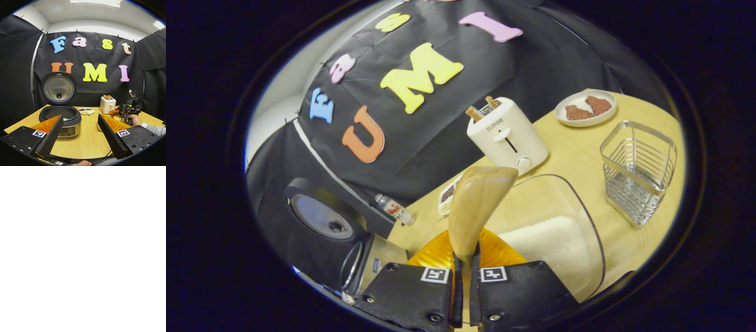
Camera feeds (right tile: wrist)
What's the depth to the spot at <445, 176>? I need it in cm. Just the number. 75.4
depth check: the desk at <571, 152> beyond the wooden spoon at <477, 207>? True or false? true
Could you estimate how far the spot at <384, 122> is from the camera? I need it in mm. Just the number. 643
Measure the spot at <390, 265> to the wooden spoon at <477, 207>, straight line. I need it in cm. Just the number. 6.9
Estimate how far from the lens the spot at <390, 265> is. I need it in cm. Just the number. 6.4
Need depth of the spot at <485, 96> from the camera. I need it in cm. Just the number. 54.6
